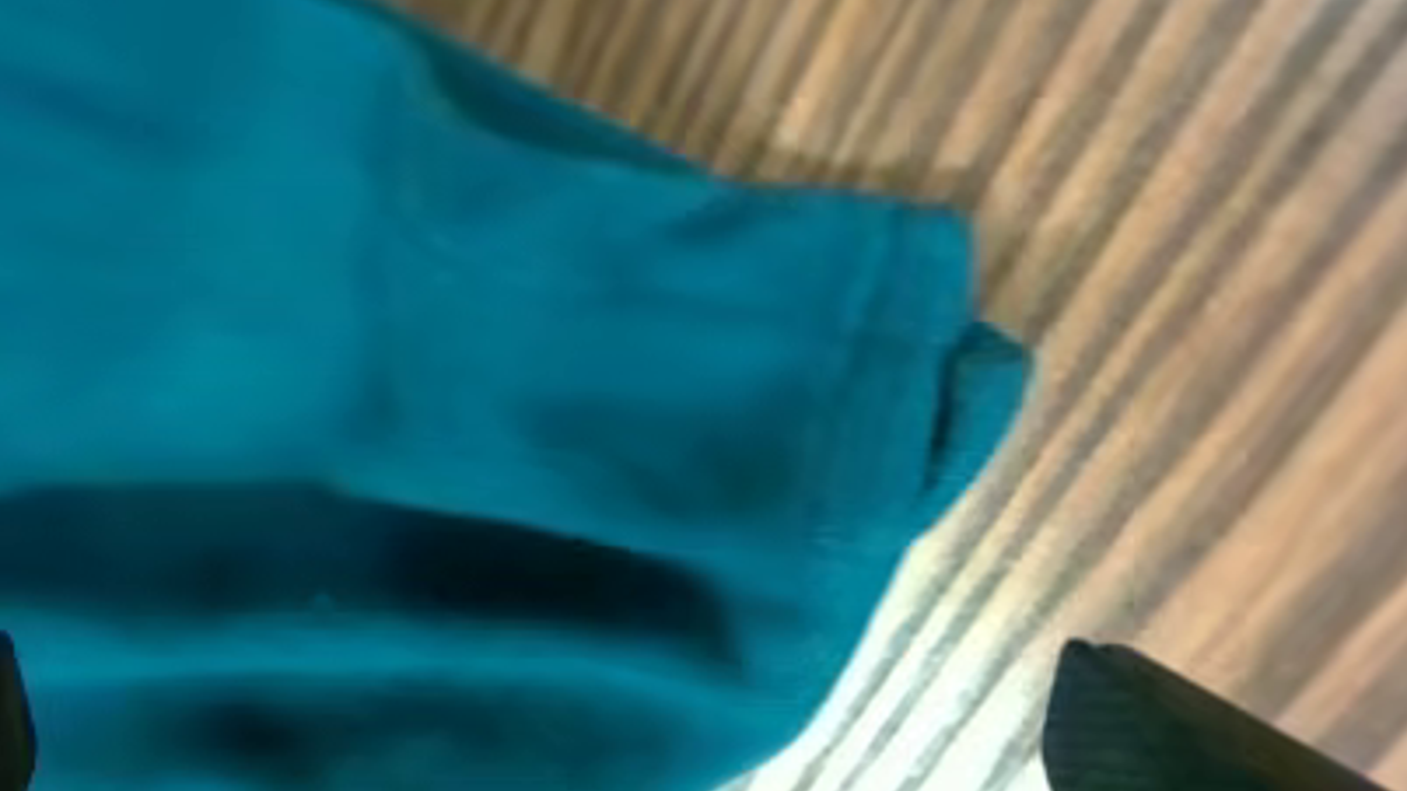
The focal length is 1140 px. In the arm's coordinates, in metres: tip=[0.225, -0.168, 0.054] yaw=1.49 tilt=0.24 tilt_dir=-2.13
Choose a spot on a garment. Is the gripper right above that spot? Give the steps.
Garment: pixel (64, 299)
Going straight down, the gripper lands at: (668, 383)
Error right in the image ≈ -0.095 m
Error up in the image ≈ 0.004 m
Image right, in the arm's axes = (cos(yaw), sin(yaw)) = (cos(1.49), sin(1.49)) = (0.081, 0.997)
Image up, in the arm's axes = (-sin(yaw), cos(yaw)) = (-0.997, 0.081)
Move = error right * image right + error up * image up = -0.095 * (0.081, 0.997) + 0.004 * (-0.997, 0.081) = (-0.012, -0.094) m
Target = tip + move = (0.225, -0.168) + (-0.012, -0.094) = (0.213, -0.262) m
Length of the move = sqrt((-0.012)^2 + (-0.094)^2) = 0.095 m
Lined up (within 0.02 m)? 0.095 >= 0.02, so no
